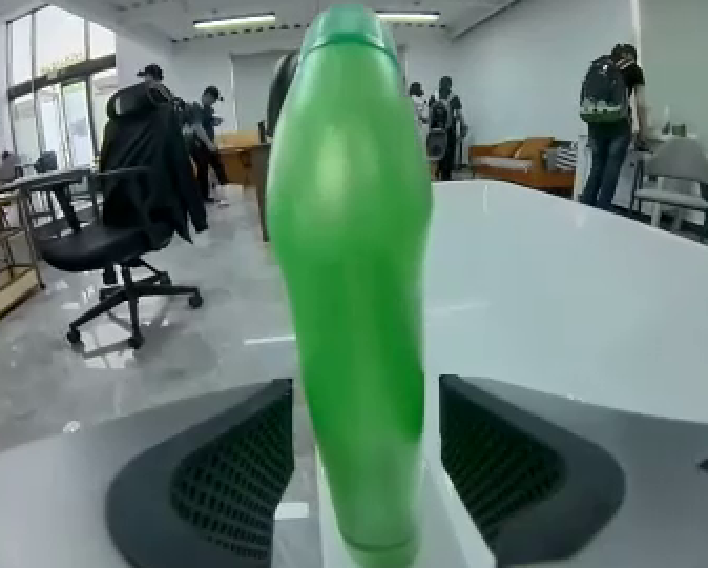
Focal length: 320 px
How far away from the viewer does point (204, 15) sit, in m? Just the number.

3.30

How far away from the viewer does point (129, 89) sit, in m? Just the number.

1.23

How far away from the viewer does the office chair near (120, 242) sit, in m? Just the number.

1.13

